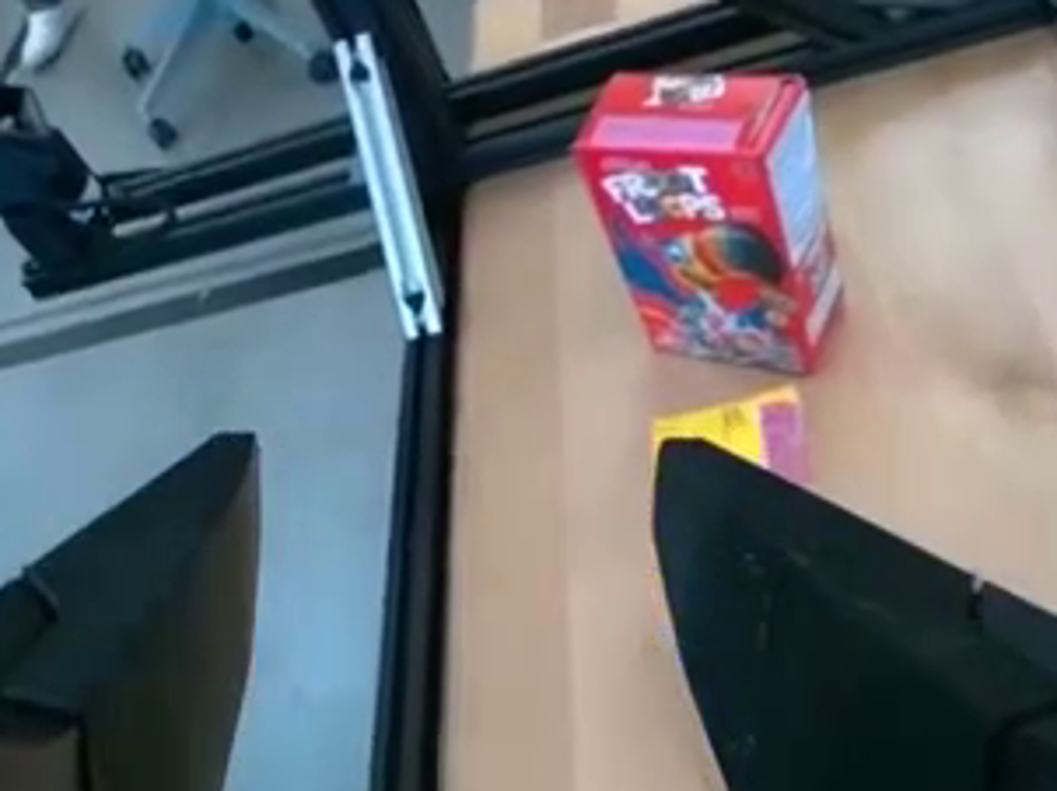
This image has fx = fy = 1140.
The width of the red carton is 7.9 cm.
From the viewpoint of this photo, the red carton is 39.2 cm away.
